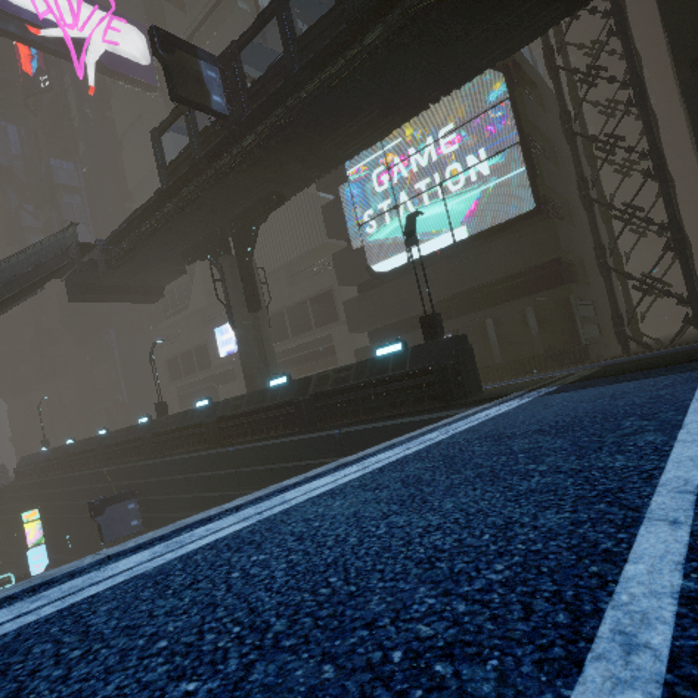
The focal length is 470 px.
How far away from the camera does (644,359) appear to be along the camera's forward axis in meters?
15.5

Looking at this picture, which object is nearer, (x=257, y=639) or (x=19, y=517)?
(x=257, y=639)

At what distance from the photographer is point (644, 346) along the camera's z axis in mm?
20715

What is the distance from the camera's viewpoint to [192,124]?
67.5ft

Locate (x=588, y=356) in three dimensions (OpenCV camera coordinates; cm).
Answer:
(1014, 42, 2135)

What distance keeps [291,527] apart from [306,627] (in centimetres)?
168

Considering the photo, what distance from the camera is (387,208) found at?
1044 inches

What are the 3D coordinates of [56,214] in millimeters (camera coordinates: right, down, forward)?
(-35116, -15986, 54819)

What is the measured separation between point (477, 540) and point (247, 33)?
20.9 m

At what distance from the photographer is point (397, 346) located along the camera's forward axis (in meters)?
17.0

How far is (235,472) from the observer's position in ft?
63.9

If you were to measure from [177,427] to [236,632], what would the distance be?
22688mm

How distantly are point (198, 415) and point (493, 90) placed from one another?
66.3ft

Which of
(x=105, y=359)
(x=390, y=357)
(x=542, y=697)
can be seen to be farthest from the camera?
(x=105, y=359)

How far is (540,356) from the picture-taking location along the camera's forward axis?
2247 centimetres

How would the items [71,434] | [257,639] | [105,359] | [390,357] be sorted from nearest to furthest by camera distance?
[257,639]
[390,357]
[105,359]
[71,434]

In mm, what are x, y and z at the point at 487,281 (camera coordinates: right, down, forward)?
(6921, -3337, 25083)

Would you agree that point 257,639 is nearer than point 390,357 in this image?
Yes

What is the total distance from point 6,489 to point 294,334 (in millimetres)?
29358

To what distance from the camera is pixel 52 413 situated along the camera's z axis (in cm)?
6804

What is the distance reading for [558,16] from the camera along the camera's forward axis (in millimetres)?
16358

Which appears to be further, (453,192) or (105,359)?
(105,359)

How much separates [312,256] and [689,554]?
35.6 metres
